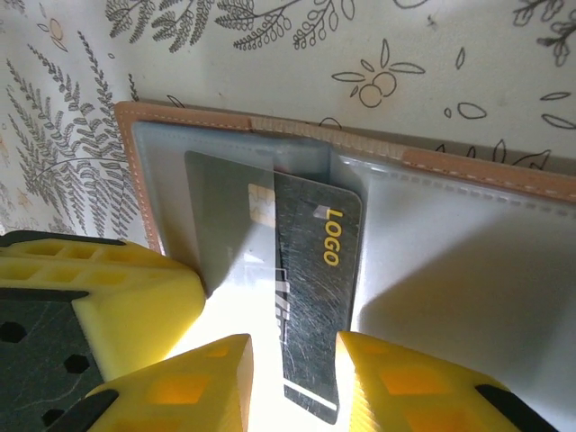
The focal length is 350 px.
Prompt: How far to the left or right of where the gripper is pointing is the dark credit card located at [315, 271]? Use mm.
Response: 6 mm right

Prompt: I want to know how far the dark credit card located at [315, 271] is from the camera. Use mm.
Response: Roughly 97 mm

Prompt: Would you say the end effector should go up or down, in its camera view, to point directly at the dark credit card located at [315, 271]?
Response: Up

